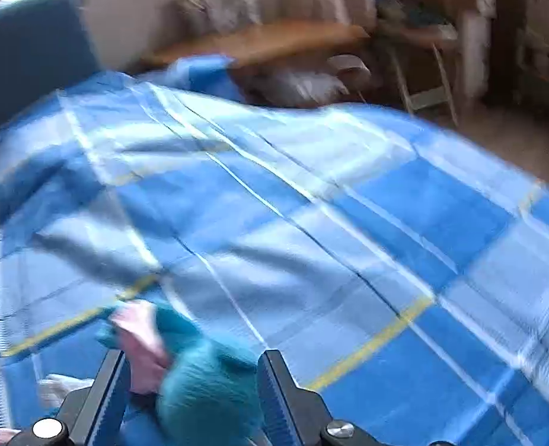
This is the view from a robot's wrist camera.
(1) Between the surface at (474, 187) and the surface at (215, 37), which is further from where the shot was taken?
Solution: Looking at the surface at (215, 37) and the surface at (474, 187), the one further back is the surface at (215, 37).
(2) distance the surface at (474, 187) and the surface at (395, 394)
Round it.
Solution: The estimated distance from the surface at (395, 394) to the surface at (474, 187) is 27 cm.
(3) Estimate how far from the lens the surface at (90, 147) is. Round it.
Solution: Looking through the camera, the surface at (90, 147) is about 44 cm away.
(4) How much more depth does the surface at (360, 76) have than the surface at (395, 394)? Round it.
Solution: The depth of the surface at (360, 76) exceeds that of the surface at (395, 394) by 71 cm.
